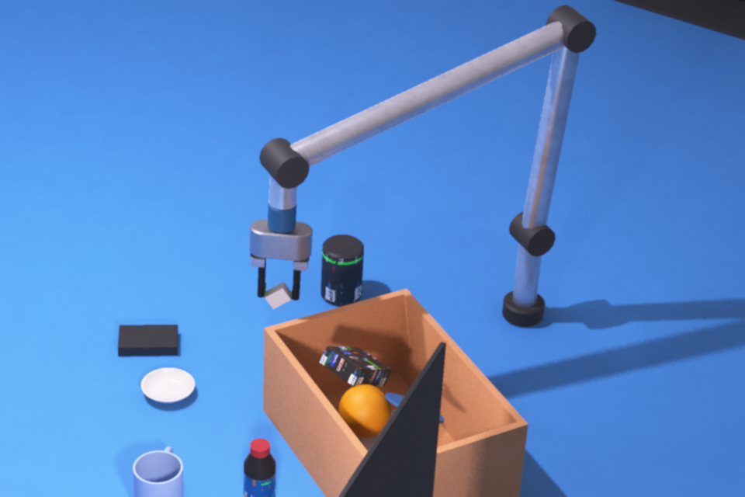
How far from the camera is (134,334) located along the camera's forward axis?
307.2 cm

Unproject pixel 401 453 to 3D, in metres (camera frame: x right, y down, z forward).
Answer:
(0.038, 0.269, 2.346)

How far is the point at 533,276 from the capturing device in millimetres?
3127

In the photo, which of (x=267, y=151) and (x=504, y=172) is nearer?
(x=267, y=151)

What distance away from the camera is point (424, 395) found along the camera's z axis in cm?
237.5

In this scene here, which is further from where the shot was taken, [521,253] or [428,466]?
[521,253]

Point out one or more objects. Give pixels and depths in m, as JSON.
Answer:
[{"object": "bottle", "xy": [259, 470], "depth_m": 2.696}, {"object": "box", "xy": [355, 366], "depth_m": 2.757}]

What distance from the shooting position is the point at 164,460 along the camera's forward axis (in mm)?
2746

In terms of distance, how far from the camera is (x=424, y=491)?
8.243 ft

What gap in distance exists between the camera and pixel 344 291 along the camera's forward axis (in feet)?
10.42

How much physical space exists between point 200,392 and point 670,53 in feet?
5.19

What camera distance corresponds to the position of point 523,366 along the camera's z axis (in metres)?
3.08

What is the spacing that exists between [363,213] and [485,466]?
87.2 centimetres

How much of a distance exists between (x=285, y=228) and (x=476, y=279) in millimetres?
589

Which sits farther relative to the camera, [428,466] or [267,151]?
[267,151]

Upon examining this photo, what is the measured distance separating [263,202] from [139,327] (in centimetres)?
47.9

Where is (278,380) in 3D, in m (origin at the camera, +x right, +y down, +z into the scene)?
(-0.150, 0.210, 2.855)

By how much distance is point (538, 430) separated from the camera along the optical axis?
2.94 meters
